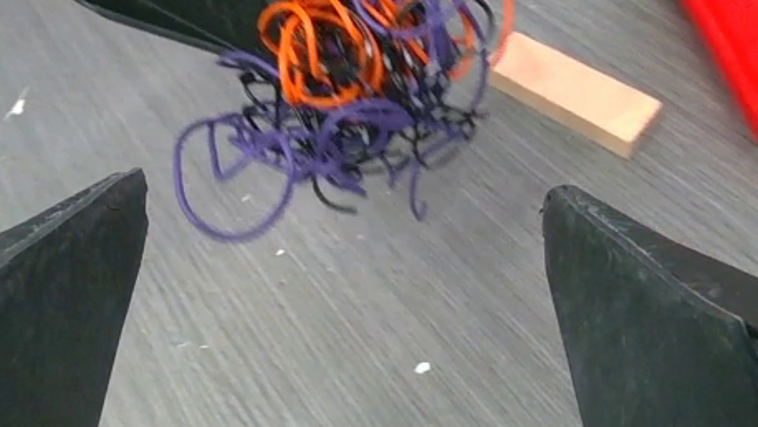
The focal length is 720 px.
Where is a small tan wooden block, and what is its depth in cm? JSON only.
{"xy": [573, 95], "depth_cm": 30.5}
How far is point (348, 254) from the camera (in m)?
0.30
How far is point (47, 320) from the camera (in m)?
0.10
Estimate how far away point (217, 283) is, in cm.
31.1
